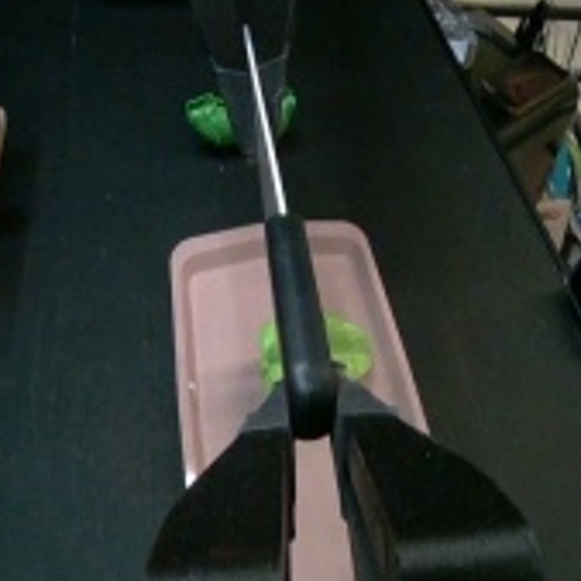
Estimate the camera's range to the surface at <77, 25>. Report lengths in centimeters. About 51.7 cm
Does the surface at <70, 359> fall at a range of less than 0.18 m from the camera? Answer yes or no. No
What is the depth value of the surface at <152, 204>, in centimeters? About 41.2 cm
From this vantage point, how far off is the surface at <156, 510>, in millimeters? About 296 mm
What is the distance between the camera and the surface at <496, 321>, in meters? About 0.376 m
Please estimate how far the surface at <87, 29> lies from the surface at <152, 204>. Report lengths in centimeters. About 19.2 cm
